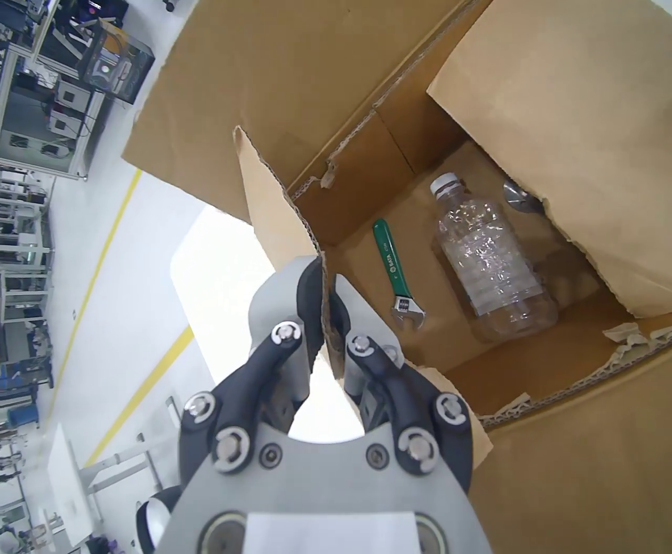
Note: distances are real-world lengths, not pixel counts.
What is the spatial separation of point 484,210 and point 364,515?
29.2 centimetres

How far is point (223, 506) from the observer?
0.050 meters

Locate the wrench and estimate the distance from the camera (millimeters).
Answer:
[396, 278], 331 millimeters

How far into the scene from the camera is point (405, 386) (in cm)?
7.5

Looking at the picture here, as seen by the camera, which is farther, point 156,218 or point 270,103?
point 156,218

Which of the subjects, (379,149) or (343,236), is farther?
(343,236)

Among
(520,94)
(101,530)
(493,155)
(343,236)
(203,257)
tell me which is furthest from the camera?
(101,530)

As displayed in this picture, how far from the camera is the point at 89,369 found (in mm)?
2632

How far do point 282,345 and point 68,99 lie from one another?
3508 mm

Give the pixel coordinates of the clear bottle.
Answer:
[490, 267]

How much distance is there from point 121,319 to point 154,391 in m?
0.766

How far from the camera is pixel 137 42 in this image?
1.836 metres

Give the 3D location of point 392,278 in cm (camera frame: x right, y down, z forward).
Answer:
(8.7, -0.1, 33.4)

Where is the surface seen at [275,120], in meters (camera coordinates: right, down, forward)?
(-0.039, -0.121, 0.188)

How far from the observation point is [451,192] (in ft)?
0.902

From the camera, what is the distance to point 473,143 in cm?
29.2

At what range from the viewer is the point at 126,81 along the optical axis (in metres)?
1.912

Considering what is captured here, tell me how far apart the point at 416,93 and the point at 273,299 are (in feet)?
0.717

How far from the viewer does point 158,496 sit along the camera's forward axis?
1458 millimetres
